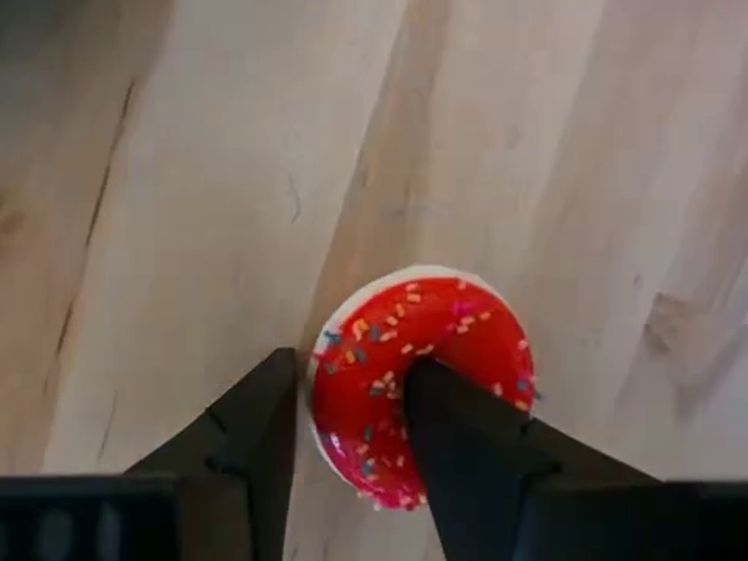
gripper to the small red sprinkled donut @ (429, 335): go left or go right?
Right.
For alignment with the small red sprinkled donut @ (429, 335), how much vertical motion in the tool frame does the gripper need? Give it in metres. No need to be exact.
Up: 0.01m.
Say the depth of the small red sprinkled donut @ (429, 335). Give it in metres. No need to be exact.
0.10m.
